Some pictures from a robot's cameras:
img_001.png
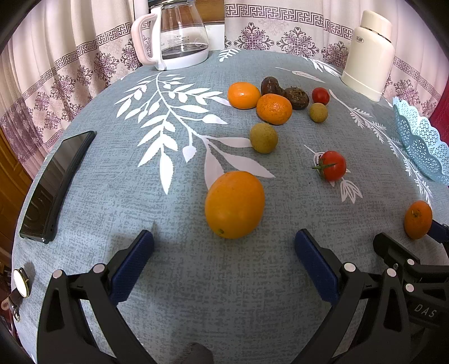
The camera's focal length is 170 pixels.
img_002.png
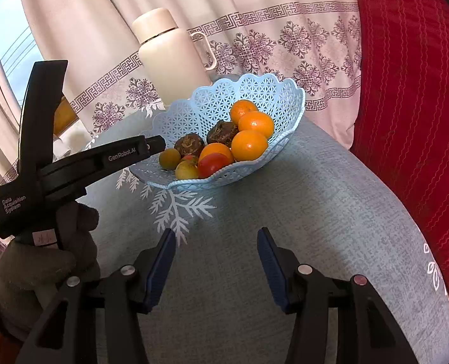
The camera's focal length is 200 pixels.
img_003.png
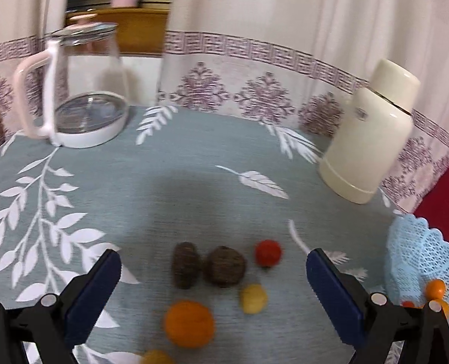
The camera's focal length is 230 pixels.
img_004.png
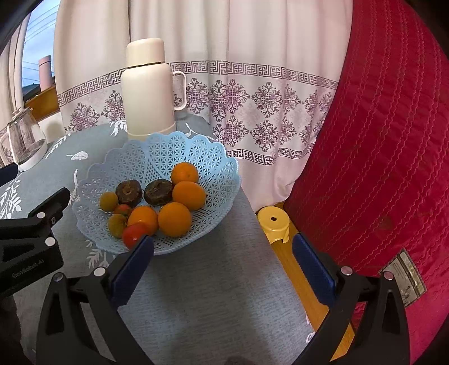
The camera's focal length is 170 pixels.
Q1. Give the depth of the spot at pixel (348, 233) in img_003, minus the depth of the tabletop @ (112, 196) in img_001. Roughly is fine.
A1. 16 centimetres

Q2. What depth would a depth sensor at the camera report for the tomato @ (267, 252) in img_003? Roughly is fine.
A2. 22 centimetres

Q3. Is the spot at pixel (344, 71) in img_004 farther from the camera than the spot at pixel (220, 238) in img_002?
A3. yes

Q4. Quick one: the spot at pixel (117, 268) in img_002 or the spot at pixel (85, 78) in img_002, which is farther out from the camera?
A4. the spot at pixel (85, 78) in img_002

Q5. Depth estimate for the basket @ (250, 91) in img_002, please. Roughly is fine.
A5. 26 centimetres

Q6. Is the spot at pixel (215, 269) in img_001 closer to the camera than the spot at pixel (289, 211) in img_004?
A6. yes

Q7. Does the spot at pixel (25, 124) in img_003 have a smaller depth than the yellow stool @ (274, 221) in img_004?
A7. yes

